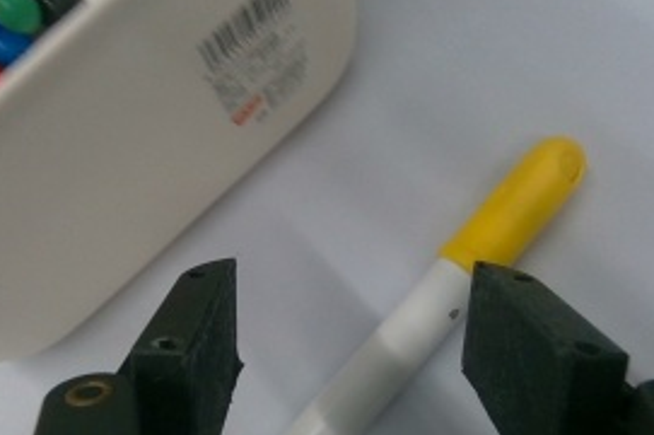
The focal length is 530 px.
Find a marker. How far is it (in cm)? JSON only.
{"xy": [418, 322], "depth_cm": 13.3}
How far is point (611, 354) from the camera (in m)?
0.069
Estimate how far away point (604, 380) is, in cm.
6.9
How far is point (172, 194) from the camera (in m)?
0.141
